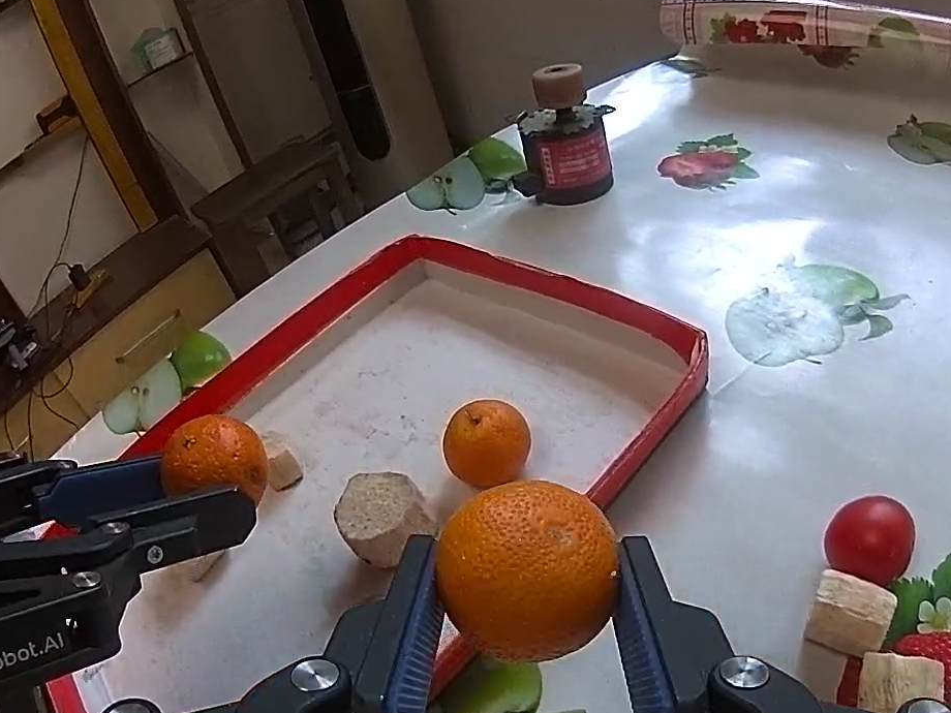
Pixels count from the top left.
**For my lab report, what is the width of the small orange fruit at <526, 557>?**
about 33 mm

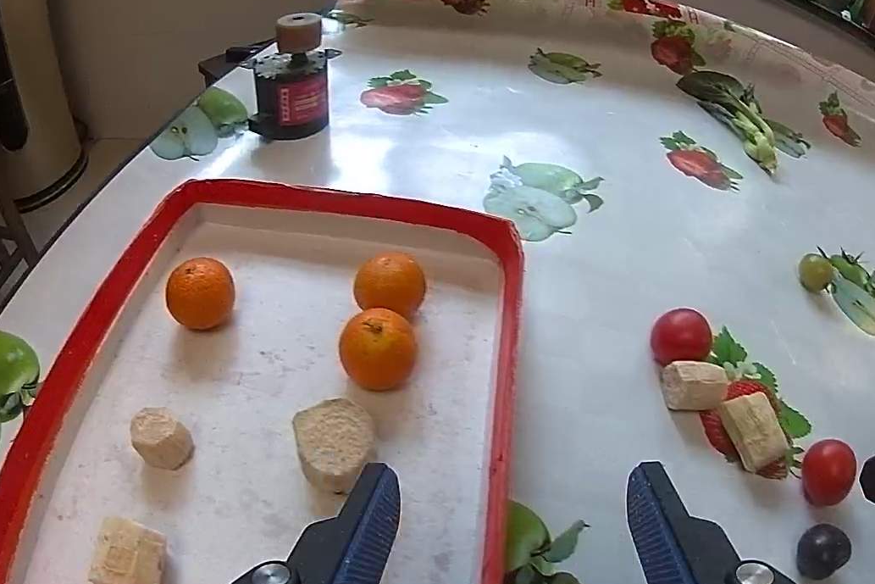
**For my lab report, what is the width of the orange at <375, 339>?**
about 33 mm

